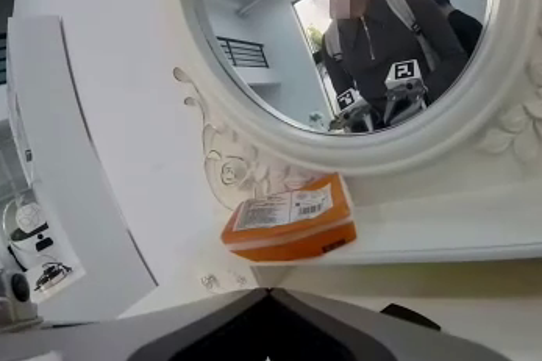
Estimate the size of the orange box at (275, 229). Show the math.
Real size: about 14.7 cm
Edges: (227, 244), (351, 207)
Size in pixels = sqrt((351 - 227)^2 + (244 - 207)^2) = 129 px
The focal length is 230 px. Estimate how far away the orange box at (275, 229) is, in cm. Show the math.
Depth = focal length * real size / size in pixels = 230 * 14.7 / 129 = 26.2 cm
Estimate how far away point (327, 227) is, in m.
0.24
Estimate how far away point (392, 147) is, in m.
0.26
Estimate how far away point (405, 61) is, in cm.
24.1
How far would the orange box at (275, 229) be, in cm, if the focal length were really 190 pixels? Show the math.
Depth = focal length * real size / size in pixels = 190 * 14.7 / 129 = 21.7 cm
